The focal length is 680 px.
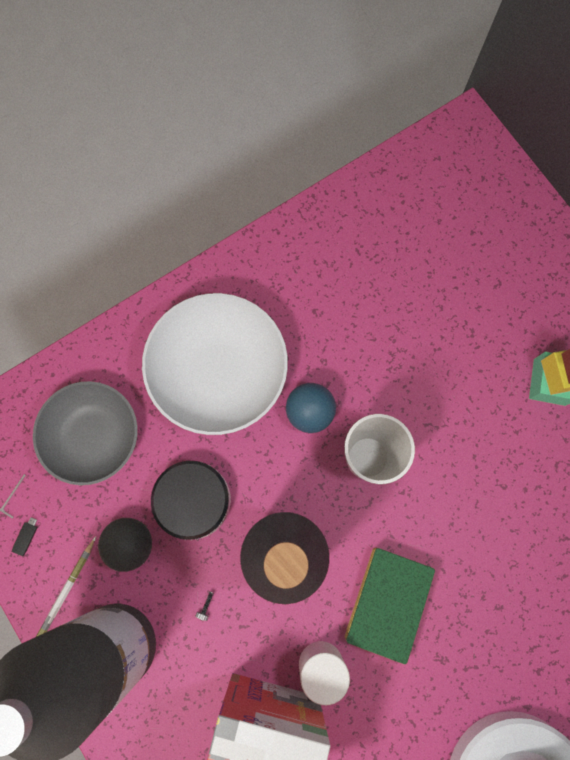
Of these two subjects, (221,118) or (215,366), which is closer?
(215,366)

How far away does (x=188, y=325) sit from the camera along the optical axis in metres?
0.795

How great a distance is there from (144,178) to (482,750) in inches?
54.63

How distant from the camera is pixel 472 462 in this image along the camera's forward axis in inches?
30.82

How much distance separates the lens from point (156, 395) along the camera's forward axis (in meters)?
0.759

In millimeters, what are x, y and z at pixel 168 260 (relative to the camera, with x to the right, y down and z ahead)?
(-273, -278, 1597)

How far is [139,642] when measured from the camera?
26.20 inches

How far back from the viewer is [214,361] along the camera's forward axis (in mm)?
801

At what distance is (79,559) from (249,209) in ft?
3.505

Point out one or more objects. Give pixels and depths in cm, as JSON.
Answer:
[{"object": "bottle", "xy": [70, 680], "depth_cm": 49.4}, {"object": "ball", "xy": [125, 544], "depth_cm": 70.7}]

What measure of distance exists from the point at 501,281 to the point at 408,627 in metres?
0.416

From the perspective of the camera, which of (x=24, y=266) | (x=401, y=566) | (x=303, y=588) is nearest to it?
(x=303, y=588)

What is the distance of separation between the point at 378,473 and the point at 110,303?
3.235 feet

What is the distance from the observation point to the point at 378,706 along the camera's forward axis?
2.390ft

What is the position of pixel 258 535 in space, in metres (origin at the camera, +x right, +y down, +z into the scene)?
(-0.022, 0.128, 0.562)

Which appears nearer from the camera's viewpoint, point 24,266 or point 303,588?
point 303,588

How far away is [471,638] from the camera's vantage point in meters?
0.743

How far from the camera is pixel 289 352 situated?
0.809 metres
